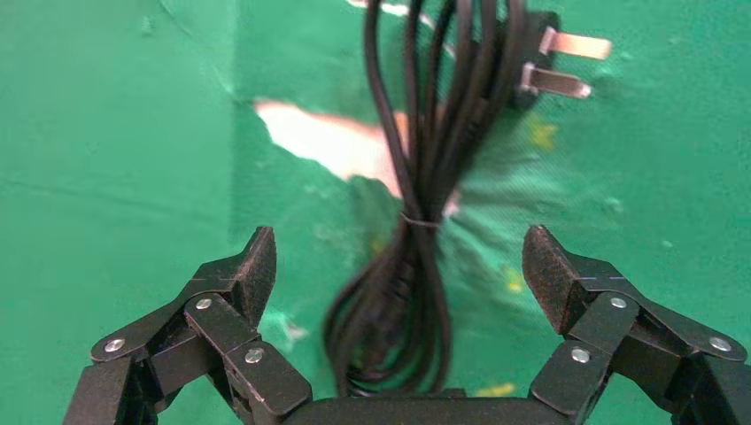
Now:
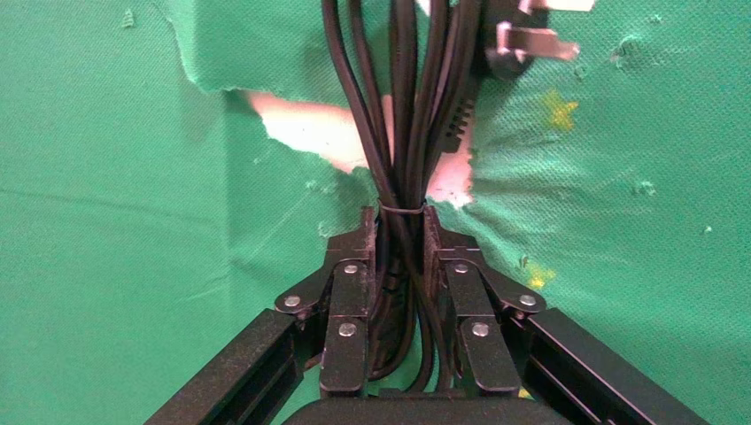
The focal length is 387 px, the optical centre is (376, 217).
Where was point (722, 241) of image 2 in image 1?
[679, 255]
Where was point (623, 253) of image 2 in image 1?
hidden
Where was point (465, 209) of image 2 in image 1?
[452, 218]
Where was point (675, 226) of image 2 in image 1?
[639, 240]
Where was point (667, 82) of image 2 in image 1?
[634, 113]
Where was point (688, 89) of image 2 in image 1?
[651, 120]
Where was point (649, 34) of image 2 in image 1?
[619, 69]
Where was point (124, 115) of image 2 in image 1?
[135, 115]
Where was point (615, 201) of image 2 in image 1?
[587, 215]
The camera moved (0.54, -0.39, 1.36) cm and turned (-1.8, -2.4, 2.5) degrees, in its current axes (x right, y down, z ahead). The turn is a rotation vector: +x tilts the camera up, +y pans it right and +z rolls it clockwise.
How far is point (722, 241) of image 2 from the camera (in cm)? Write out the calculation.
Same point in image 1: (679, 255)
Lens distortion: small
Without the rotation = (679, 255) rotated by (1.8, 2.4, -2.5) degrees = (707, 230)
Disparity in x = 707 − 722 = -15 px
Pixels from centre = 707 − 376 = 331 px
Depth = (focal length × move right − pixels from centre × move ahead) ÷ disparity = (387 × 0.54 − 331 × 1.36) ÷ (-15) = (208.98 − 450.16) ÷ (-15) = -241.18 ÷ (-15) = 16.1 cm
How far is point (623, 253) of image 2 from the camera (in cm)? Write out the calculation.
Same point in image 1: hidden, so can't triangulate
Depth ≈ 16.0 cm
